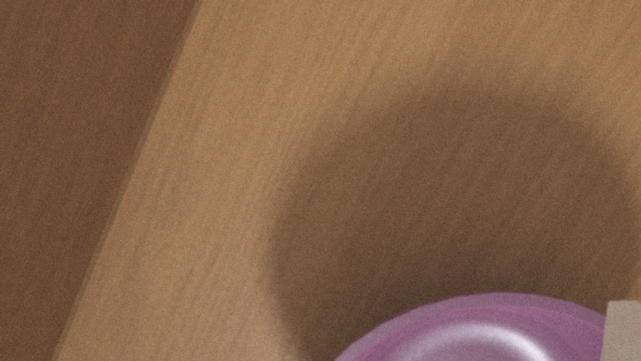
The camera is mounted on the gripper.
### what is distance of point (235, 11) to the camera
Estimated at 137 mm.

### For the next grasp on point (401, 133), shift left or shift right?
Right, as far as I can tell.

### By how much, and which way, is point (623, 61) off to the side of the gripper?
Something like 79 mm to the right.

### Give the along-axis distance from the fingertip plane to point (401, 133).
Around 69 mm to go.

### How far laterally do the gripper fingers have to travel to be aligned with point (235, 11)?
19 mm to the left, more or less.

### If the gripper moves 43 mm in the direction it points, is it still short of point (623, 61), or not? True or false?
True.

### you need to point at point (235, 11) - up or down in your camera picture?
Needs to go up.

